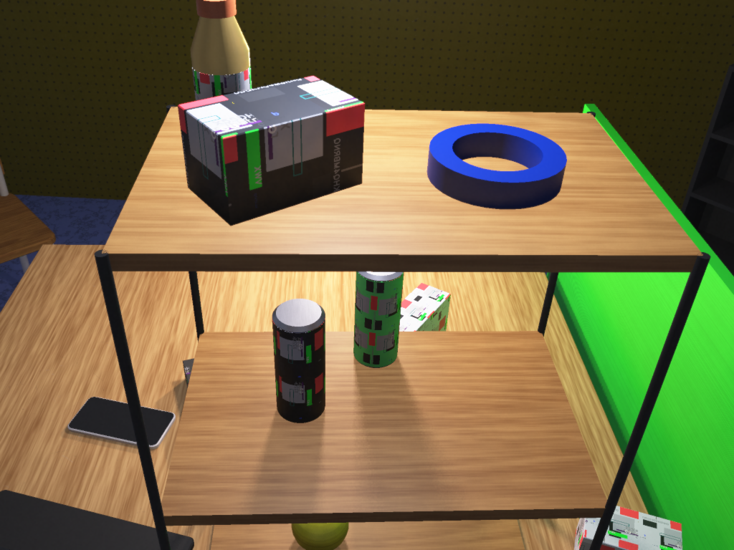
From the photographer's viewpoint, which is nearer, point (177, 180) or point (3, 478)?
point (177, 180)

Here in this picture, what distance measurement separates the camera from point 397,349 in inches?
32.97

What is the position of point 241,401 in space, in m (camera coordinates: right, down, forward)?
(-0.139, 0.140, 0.782)

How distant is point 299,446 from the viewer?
28.81 inches

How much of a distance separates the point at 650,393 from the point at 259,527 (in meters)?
0.61

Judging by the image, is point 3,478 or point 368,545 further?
point 3,478

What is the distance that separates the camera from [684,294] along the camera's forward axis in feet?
1.75

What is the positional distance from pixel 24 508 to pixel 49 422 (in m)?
0.18

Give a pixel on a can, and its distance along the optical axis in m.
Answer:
(299,359), 0.701 m

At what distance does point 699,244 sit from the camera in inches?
39.91

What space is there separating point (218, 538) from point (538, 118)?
2.276ft

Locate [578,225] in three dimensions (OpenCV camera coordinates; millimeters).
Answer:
(163, -38, 543)

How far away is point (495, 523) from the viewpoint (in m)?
1.01

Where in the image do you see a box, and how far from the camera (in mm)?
(272, 147), 512 mm

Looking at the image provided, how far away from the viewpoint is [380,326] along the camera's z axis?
0.79 metres

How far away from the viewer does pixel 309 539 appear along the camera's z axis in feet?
3.02

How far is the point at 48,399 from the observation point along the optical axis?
1194 millimetres

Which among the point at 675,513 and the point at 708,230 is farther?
the point at 708,230

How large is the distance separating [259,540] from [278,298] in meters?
0.57
